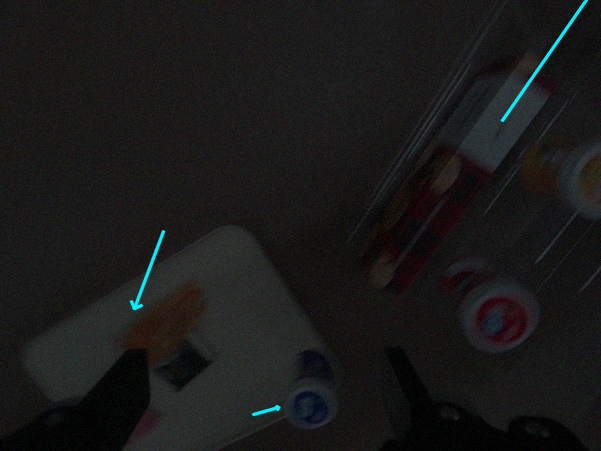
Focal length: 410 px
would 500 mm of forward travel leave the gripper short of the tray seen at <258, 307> No.
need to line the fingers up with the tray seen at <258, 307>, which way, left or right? Left.
